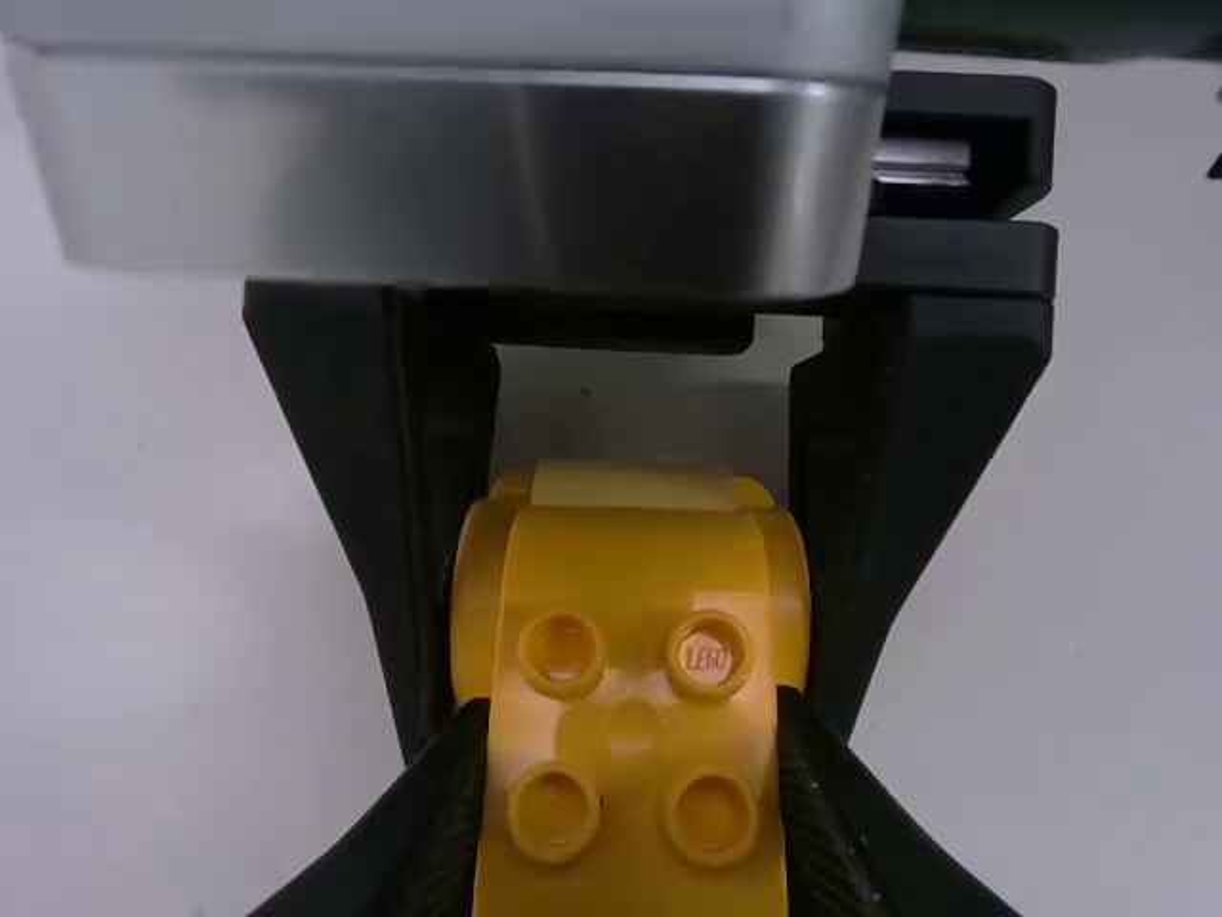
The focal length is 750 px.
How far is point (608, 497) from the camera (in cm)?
10.5
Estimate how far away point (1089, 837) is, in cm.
13.0
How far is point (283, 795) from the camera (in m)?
0.13
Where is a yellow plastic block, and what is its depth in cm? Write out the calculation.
Pixel: (634, 625)
Endpoints: (457, 691), (774, 691)
Size in pixels = 774 - 457 = 317 px
Real size: about 3.9 cm
Depth = focal length * real size / size in pixels = 750 * 3.9 / 317 = 9.2 cm
